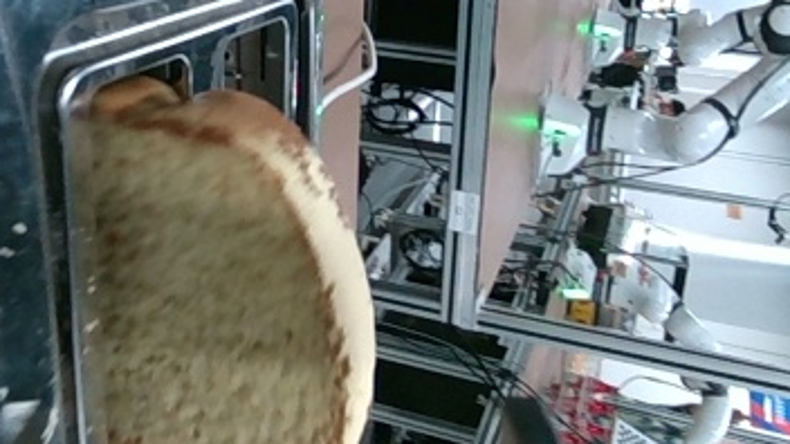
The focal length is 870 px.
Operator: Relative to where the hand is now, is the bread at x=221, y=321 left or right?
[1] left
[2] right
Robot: [1]
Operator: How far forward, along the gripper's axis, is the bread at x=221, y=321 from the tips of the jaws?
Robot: 2.1 cm
